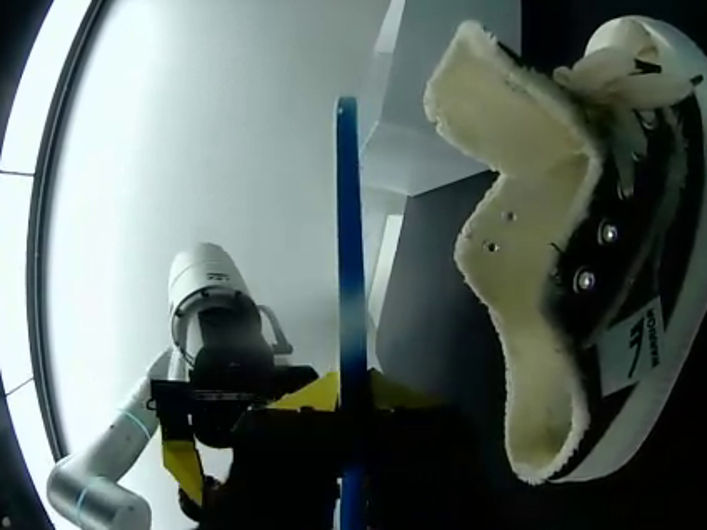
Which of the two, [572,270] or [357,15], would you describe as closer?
[572,270]

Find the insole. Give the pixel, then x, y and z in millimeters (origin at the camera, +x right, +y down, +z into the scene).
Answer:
[345, 220], at (-3, -15, 116)

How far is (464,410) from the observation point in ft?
1.048

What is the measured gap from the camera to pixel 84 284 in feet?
4.937

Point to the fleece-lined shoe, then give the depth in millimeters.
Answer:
[537,235], 151 millimeters

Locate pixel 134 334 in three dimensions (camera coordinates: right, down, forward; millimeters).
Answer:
(-1146, 374, 1556)

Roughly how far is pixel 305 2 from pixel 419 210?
143.0cm

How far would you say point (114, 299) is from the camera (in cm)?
152.7

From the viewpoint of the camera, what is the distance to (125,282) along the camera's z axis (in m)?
1.520

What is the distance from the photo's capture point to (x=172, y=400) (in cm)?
22.8

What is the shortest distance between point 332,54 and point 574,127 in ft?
5.395

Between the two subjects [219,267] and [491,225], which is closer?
[491,225]

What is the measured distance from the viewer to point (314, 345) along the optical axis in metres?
1.659

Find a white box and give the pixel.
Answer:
[446, 37]

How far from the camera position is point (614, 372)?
0.104m

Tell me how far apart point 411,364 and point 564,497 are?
0.359 metres

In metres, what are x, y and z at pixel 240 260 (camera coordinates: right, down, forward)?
(-0.517, -0.017, 1.559)

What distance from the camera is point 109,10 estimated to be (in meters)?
1.272

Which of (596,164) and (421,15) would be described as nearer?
(596,164)

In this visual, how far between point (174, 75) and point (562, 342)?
187.2 centimetres
